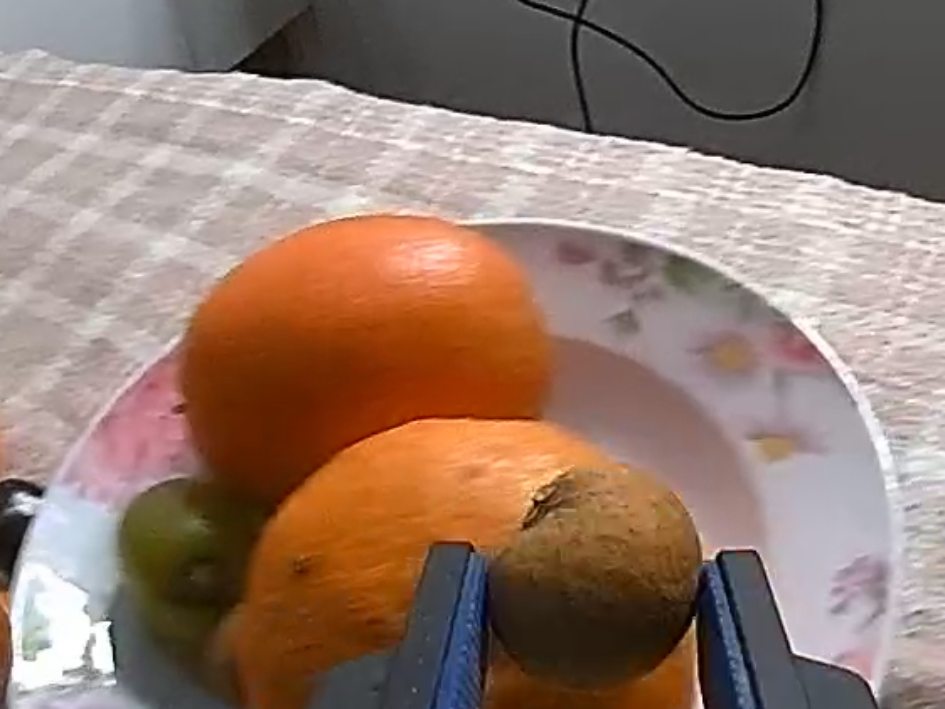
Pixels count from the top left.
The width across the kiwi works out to 2.3 centimeters.
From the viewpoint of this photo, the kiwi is 11.2 centimeters away.
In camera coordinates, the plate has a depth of 20.4 centimeters.
